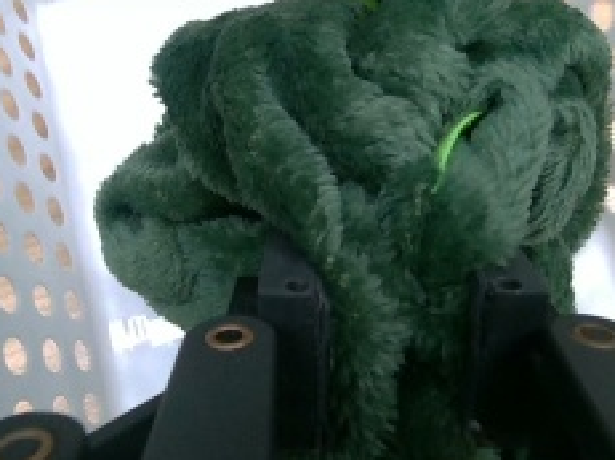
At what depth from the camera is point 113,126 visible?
0.189 metres

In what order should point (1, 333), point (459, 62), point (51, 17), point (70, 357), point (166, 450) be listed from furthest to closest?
point (51, 17) → point (70, 357) → point (1, 333) → point (459, 62) → point (166, 450)

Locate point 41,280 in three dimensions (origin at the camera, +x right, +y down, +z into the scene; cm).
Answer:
(-6.8, 1.3, 14.9)

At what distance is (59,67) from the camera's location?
0.194 meters

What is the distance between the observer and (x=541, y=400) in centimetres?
7.2

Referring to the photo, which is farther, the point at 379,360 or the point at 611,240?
the point at 611,240

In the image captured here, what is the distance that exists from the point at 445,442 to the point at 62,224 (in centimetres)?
13.1

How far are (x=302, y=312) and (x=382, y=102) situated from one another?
0.092 ft

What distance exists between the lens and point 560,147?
0.096m

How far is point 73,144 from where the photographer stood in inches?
7.35

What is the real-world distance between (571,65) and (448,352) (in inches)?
2.06

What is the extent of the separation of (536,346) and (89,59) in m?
0.175

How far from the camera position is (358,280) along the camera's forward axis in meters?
0.076

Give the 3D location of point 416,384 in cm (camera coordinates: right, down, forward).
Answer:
(1.5, 2.2, 8.1)

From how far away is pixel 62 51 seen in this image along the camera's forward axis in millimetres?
196

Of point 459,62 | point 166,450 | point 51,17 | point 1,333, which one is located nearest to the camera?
point 166,450

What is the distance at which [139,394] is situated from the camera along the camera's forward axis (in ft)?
0.557

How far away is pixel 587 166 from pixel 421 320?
0.044 meters

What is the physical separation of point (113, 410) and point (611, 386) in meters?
0.139

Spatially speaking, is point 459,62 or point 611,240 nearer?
point 459,62

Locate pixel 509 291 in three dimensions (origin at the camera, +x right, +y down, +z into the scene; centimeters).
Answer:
(2.6, 0.8, 7.4)

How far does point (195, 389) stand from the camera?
6.2cm
